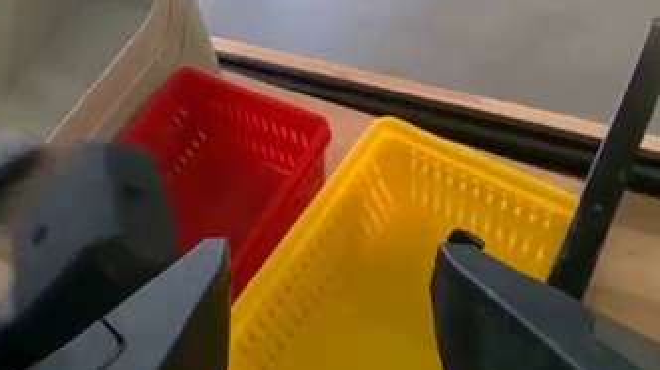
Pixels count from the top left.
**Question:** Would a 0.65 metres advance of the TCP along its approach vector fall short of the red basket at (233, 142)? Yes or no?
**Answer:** No

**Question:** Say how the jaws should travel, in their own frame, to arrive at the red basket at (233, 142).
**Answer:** Left by 0.040 metres; down by 0.088 metres; forward by 0.311 metres

